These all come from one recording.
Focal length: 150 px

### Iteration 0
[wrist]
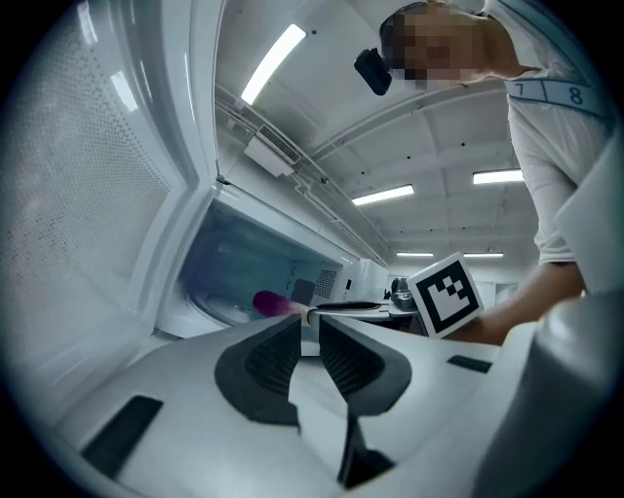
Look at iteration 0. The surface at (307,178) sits 3.0m from the camera.

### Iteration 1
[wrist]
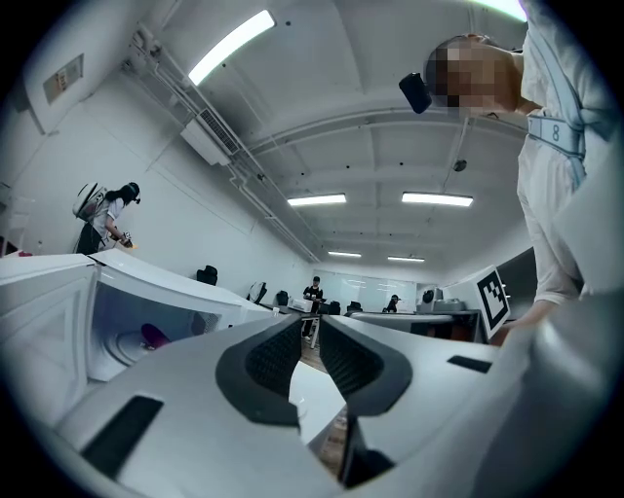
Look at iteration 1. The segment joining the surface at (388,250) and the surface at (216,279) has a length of 5.9m.
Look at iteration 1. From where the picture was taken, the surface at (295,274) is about 6.0m away.
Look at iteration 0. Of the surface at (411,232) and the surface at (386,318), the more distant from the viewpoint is the surface at (411,232).
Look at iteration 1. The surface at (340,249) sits 6.3m from the camera.
